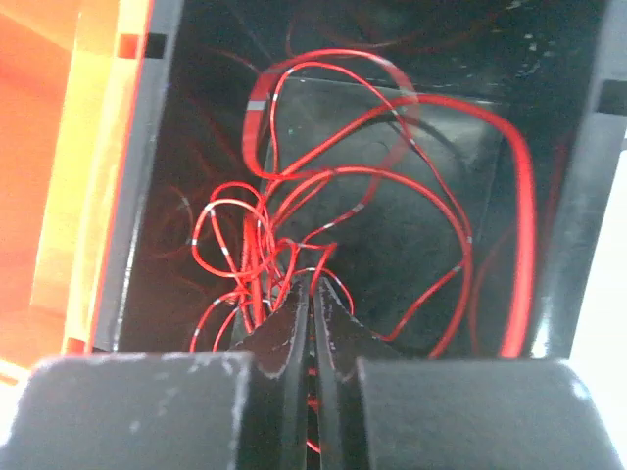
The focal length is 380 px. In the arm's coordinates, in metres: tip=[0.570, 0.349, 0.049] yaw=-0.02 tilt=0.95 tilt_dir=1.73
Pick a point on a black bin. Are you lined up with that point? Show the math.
Black bin: pixel (578, 196)
Going straight down, the gripper lands at: (322, 282)
Error right in the picture ≈ 0.076 m
Error up in the picture ≈ 0.026 m
Picture right, in the arm's axes = (cos(yaw), sin(yaw)) = (cos(-0.02), sin(-0.02)) = (1.000, -0.020)
Picture up, in the arm's axes = (-sin(yaw), cos(yaw)) = (0.020, 1.000)
Move = error right · picture right + error up · picture up = 0.076 · (1.000, -0.020) + 0.026 · (0.020, 1.000) = (0.077, 0.024) m
New position = tip + move = (0.570, 0.349) + (0.077, 0.024) = (0.647, 0.373) m
Distance to move = √(0.077² + 0.024²) = 0.081 m
Lined up (within 0.02 m)? 0.081 ≥ 0.02, so no
